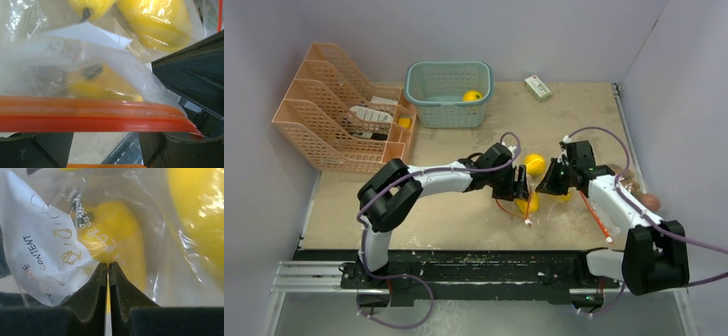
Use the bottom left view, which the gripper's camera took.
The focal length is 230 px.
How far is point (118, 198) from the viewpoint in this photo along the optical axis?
186 millimetres

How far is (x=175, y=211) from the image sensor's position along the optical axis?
0.170m

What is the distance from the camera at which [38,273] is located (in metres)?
0.157

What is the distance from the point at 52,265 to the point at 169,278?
0.100 metres

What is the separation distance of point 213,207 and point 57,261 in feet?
0.340

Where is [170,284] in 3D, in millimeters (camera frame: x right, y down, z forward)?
(51, 28, 200)

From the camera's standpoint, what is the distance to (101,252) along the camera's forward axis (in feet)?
0.534

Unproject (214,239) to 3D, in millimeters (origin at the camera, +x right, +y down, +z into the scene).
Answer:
(58, -7, 130)

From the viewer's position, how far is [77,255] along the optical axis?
6.21 inches

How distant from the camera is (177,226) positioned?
0.563 ft

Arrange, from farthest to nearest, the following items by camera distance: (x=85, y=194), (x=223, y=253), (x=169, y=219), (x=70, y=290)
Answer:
(x=85, y=194)
(x=169, y=219)
(x=70, y=290)
(x=223, y=253)

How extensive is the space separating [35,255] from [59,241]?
0.020 meters

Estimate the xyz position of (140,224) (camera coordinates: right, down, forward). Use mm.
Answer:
(24, -22, 187)

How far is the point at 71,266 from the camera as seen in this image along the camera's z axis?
0.515ft

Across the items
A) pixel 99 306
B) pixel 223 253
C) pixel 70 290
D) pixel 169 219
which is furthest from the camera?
pixel 169 219

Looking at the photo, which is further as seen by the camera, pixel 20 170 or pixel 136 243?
pixel 20 170

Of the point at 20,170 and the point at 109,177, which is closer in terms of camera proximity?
the point at 109,177

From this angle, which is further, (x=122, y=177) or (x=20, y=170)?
(x=20, y=170)

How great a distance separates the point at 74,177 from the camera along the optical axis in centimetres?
20.3

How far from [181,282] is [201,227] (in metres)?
0.077

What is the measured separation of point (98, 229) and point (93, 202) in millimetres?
35

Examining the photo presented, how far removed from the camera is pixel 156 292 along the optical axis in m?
0.204

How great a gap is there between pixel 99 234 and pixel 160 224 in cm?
5.3
